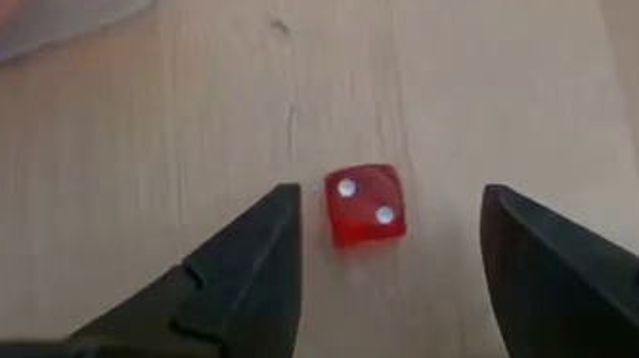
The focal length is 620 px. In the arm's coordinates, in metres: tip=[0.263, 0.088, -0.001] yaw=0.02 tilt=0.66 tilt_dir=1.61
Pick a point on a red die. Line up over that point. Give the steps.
Red die: at (364, 186)
Going straight down, the gripper lands at: (399, 217)
Error right in the image ~ -0.007 m
Error up in the image ~ 0.006 m
Image right, in the arm's axes = (cos(yaw), sin(yaw)) = (cos(0.02), sin(0.02)) = (1.000, 0.020)
Image up, in the arm's axes = (-sin(yaw), cos(yaw)) = (-0.020, 1.000)
Move = error right * image right + error up * image up = -0.007 * (1.000, 0.020) + 0.006 * (-0.020, 1.000) = (-0.007, 0.006) m
Goal = tip + move = (0.263, 0.088) + (-0.007, 0.006) = (0.256, 0.094) m
Length of the move = sqrt((-0.007)**2 + 0.006**2) = 0.009 m
Lined up before the move (within 0.02 m)? 0.009 < 0.02, so yes
